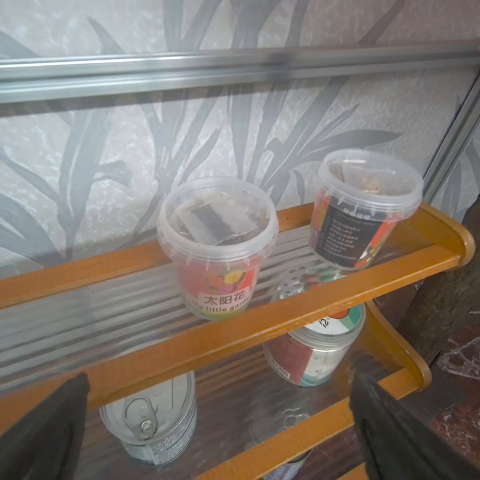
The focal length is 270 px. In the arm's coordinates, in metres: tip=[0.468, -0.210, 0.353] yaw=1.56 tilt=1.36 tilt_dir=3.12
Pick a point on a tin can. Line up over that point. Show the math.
Tin can: pixel (150, 419)
Where the gripper would land: (215, 438)
Error right in the picture ≈ -0.047 m
Error up in the picture ≈ 0.036 m
Picture right, in the arm's axes = (cos(yaw), sin(yaw)) = (cos(1.56), sin(1.56)) = (0.011, 1.000)
Picture up, in the arm's axes = (-sin(yaw), cos(yaw)) = (-1.000, 0.011)
Move = error right × picture right + error up × picture up = -0.047 × (0.011, 1.000) + 0.036 × (-1.000, 0.011) = (-0.037, -0.047) m
New position = tip + move = (0.468, -0.210) + (-0.037, -0.047) = (0.431, -0.257) m
Length of the move = √((-0.037)² + (-0.047)²) = 0.060 m
Lined up before the move (within 0.02 m)? 0.060 ≥ 0.02, so no
